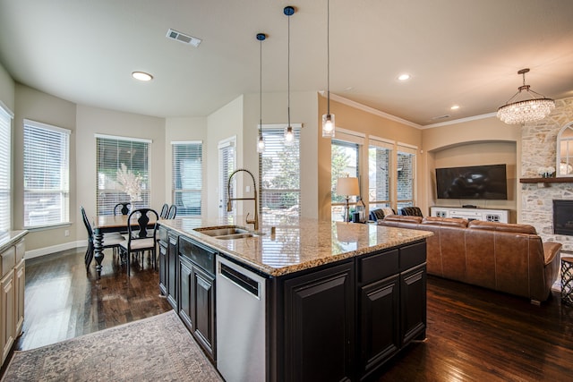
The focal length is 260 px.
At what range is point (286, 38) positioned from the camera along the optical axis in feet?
9.91

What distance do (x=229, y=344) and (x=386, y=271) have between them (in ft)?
3.64

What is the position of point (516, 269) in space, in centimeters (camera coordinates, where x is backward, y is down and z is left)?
(-282, 86, -252)

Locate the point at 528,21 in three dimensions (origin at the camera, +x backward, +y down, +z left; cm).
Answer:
(-276, -182, -260)

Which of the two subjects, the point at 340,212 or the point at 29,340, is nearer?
the point at 29,340

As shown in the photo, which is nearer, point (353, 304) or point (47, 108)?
point (353, 304)

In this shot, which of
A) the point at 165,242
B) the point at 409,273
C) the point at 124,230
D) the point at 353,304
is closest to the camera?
the point at 353,304

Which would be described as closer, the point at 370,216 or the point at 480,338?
the point at 480,338

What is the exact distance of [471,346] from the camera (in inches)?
80.3

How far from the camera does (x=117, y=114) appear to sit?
19.1ft

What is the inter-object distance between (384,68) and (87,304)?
15.9 feet

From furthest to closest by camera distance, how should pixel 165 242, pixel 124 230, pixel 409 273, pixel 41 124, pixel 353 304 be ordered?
pixel 41 124 → pixel 124 230 → pixel 165 242 → pixel 409 273 → pixel 353 304

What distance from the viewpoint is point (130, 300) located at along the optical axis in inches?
115

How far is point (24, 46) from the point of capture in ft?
10.5

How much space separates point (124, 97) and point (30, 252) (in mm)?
3265

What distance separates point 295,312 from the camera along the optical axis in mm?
1262

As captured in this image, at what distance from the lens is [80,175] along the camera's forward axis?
545 cm

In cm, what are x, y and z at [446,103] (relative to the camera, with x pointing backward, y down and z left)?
(-536, -183, -333)

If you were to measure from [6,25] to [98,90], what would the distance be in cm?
191

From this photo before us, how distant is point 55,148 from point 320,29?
5485 millimetres

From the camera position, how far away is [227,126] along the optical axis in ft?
17.7

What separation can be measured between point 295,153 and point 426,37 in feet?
8.22

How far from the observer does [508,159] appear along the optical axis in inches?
252
